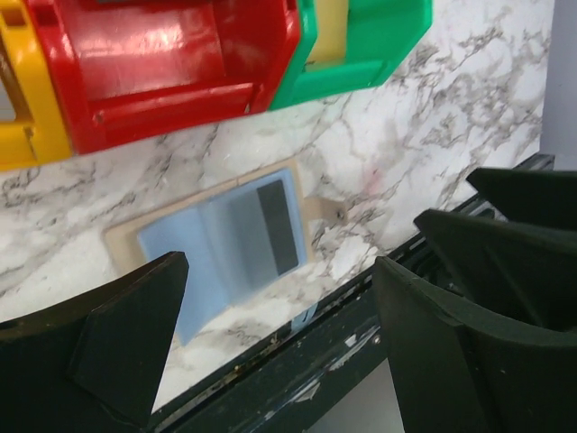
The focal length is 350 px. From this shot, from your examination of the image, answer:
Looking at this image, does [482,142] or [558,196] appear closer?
[558,196]

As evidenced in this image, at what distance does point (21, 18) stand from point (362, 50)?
0.787 ft

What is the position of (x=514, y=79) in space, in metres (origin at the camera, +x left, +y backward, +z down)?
(-0.321, -0.502, -0.202)

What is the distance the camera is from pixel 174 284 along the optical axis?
137 millimetres

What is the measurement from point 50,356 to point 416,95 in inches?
15.62

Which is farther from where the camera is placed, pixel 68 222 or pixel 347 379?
pixel 347 379

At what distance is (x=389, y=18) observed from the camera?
0.266 meters

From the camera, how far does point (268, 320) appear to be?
33.4 centimetres

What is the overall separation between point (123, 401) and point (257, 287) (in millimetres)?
212

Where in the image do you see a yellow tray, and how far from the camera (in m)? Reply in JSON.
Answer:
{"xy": [23, 99], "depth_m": 0.146}

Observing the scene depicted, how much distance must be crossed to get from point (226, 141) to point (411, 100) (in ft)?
0.730

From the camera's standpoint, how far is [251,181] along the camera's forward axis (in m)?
0.280

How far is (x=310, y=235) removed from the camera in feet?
1.107

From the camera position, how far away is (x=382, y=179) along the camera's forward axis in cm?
38.3

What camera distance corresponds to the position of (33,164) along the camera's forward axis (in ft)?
0.564

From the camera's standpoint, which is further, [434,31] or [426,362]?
[434,31]

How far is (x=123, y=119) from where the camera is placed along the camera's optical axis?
18.0 centimetres

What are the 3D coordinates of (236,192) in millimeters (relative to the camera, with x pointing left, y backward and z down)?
(42, -272, -22)
